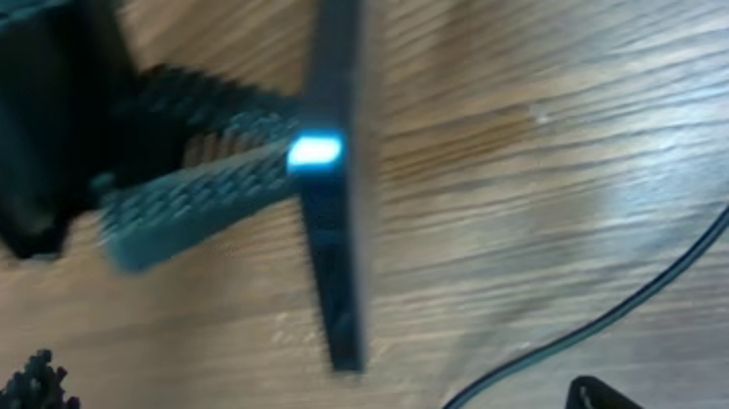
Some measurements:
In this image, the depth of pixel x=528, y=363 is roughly 30.6 cm.
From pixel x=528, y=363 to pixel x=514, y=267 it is 4.3 cm.
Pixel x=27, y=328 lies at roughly 45.5 cm from the camera.
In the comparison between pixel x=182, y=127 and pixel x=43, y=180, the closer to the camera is pixel x=43, y=180.
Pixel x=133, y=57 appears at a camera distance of 19.9 cm.
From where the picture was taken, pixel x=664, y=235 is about 28.2 cm away.
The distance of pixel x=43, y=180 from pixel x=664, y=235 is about 23.8 cm.
